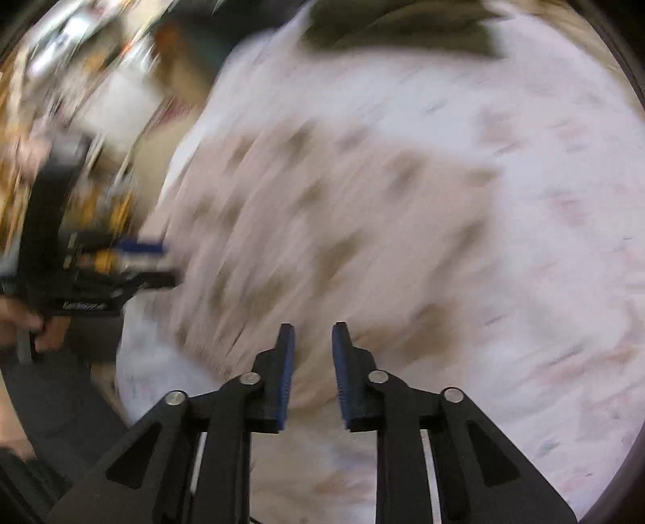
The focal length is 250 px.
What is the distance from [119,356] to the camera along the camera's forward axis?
237 mm

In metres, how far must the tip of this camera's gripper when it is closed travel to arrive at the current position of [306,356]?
0.048

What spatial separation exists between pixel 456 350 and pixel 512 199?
0.398ft

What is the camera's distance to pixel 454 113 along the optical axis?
6.90 inches

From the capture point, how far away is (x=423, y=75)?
0.660 ft

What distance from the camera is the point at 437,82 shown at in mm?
192

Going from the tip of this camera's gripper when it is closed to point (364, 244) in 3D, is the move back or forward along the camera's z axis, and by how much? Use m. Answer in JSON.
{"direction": "forward", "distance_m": 0.047}

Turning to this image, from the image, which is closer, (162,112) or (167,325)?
(167,325)

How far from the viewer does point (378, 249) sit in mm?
171

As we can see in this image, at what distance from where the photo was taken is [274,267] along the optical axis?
0.646ft

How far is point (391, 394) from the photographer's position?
67 millimetres

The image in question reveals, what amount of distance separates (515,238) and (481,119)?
125mm

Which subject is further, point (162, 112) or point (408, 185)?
point (162, 112)

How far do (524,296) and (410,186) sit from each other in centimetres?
11.9

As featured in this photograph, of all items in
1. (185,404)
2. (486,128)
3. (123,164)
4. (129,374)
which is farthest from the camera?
(123,164)

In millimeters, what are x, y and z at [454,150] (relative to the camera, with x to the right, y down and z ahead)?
(119, -100, 167)

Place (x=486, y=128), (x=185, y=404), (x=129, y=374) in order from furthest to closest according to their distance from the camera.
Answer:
(x=129, y=374)
(x=486, y=128)
(x=185, y=404)

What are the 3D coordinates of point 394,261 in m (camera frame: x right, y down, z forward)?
(0.056, -0.005, 0.166)

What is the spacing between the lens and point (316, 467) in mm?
142

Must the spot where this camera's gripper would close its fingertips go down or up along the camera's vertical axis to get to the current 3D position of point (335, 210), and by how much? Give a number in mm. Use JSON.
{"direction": "up", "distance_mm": 82}

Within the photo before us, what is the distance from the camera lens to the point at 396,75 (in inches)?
8.44

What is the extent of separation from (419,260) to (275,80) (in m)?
0.329

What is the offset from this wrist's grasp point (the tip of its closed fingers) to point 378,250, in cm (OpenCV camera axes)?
(4.5, -4.9, 4.2)

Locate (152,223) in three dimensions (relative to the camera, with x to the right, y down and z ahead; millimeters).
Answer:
(-220, -63, 285)

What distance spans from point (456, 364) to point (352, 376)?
0.098 m

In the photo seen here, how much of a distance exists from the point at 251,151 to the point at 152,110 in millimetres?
2771

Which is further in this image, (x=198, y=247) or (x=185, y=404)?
(x=198, y=247)
